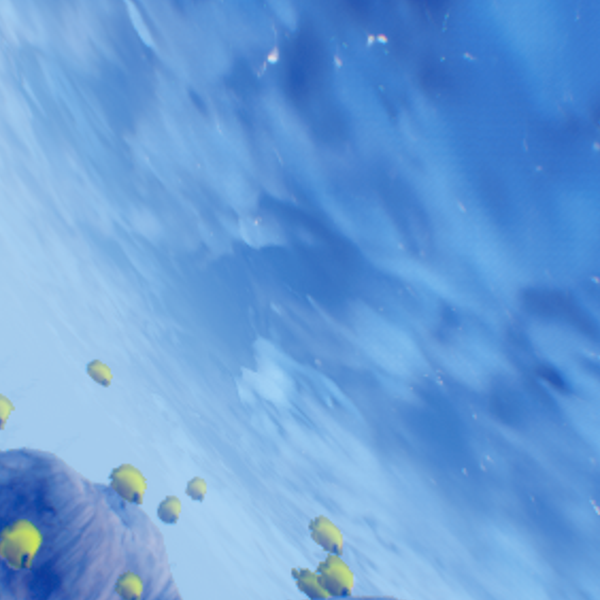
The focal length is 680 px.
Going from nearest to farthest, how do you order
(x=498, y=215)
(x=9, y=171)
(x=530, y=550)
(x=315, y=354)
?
(x=498, y=215)
(x=530, y=550)
(x=315, y=354)
(x=9, y=171)

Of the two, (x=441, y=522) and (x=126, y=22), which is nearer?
(x=126, y=22)

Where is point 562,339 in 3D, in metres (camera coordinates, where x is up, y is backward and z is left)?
(-0.62, -9.93, -3.64)

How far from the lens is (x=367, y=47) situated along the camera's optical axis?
31.5ft

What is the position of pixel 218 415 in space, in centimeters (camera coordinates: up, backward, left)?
(-513, -2887, 364)

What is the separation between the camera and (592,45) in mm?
7280

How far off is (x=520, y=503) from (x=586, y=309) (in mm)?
5754

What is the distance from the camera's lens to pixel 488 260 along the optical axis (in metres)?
10.2

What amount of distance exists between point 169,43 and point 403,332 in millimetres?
7099

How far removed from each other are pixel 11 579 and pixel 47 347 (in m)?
67.2

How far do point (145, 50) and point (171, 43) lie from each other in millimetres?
1185

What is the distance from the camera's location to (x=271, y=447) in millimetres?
25295

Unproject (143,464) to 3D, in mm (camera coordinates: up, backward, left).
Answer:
(-17276, -67774, 16360)

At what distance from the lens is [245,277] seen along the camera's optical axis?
1740 centimetres

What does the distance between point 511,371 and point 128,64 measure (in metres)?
10.4

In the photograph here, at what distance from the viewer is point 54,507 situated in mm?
8367

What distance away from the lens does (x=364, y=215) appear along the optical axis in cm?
1187

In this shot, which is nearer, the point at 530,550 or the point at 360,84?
the point at 360,84

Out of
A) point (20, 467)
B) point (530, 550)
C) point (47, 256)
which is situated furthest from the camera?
point (47, 256)

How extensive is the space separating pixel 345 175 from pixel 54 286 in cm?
3448

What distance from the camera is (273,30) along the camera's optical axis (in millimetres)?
10889

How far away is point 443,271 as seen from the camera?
11.1 meters

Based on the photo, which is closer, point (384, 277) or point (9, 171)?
point (384, 277)
